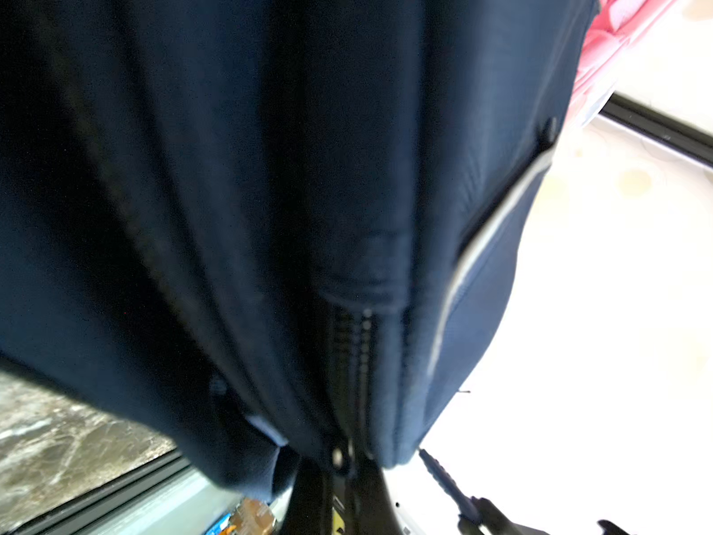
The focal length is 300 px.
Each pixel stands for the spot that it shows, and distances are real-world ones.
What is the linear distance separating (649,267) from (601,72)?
510 mm

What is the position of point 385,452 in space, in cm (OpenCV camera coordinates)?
(0.7, 4.7, 8.1)

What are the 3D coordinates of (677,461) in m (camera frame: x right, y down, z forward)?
(0.579, 0.329, 0.584)

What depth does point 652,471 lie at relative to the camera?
0.59 metres

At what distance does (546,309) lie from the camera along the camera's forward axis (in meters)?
0.67

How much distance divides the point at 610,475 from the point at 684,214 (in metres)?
0.49

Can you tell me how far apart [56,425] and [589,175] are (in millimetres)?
864

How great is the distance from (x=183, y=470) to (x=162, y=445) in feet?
0.29

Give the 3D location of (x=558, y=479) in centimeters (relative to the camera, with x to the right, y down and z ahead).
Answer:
(40.3, 39.9, 63.2)

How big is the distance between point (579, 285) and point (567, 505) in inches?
16.12

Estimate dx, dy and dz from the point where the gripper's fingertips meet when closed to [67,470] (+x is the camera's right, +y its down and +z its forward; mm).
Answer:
(-153, 55, 59)

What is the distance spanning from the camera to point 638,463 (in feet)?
1.96

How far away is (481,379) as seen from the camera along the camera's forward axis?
69.6 cm

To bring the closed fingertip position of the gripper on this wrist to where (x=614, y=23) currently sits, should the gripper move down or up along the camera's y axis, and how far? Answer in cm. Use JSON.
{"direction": "up", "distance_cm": 24.2}

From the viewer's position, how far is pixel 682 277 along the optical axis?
606 millimetres

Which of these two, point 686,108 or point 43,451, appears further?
point 686,108

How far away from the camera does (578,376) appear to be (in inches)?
25.16

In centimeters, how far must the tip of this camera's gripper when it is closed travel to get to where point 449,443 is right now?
72.4

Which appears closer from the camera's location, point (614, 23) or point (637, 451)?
point (614, 23)

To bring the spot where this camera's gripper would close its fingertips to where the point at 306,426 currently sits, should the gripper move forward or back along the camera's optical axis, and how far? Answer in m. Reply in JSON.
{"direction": "back", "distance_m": 0.019}

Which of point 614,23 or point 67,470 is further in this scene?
point 614,23

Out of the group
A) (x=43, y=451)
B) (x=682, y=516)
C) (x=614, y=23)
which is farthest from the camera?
(x=682, y=516)

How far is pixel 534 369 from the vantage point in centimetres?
66.5

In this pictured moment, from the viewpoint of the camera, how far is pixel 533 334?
672mm

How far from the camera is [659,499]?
0.59 metres

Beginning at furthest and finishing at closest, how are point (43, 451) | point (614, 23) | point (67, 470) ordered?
point (614, 23)
point (67, 470)
point (43, 451)

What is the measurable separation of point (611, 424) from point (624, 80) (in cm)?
62.1
